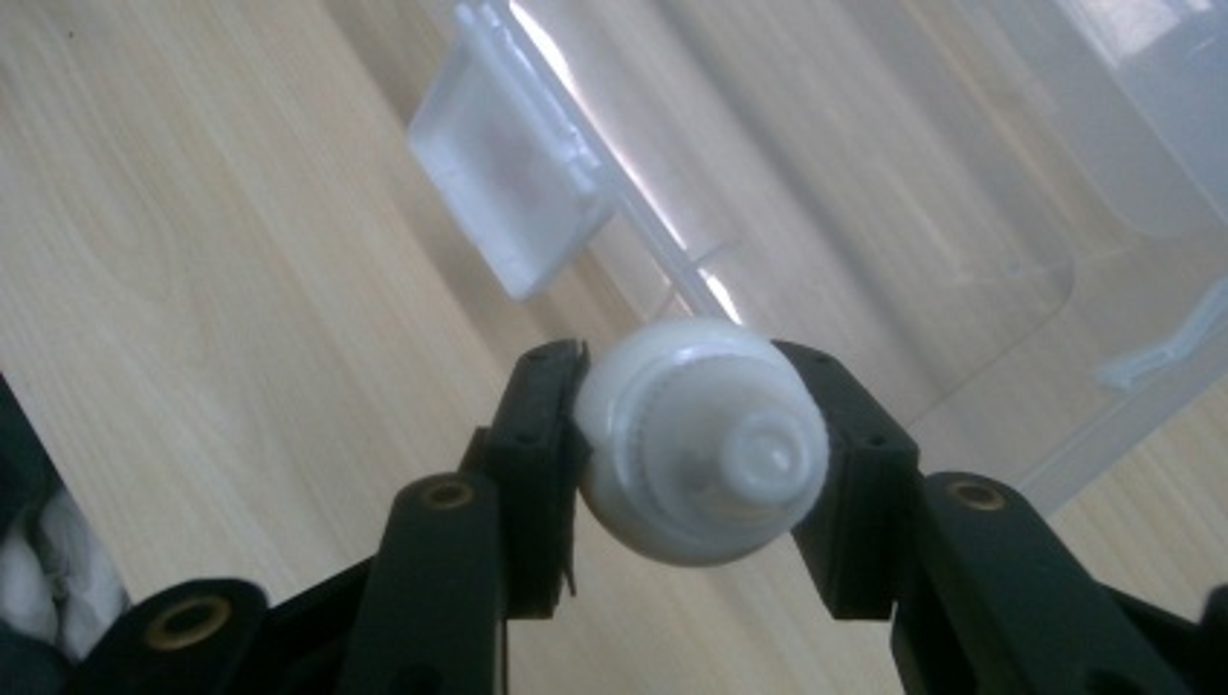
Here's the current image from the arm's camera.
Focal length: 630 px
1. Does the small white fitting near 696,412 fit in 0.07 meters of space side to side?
Yes
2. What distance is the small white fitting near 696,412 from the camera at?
The depth is 7.3 centimeters.
